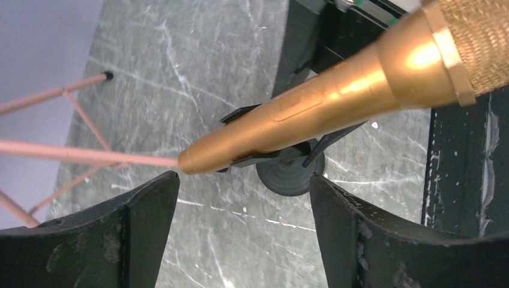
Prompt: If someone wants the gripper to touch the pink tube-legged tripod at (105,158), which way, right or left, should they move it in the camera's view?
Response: left

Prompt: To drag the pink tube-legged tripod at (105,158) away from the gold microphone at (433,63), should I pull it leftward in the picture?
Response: yes

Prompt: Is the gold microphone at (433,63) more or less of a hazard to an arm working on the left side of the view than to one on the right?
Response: less

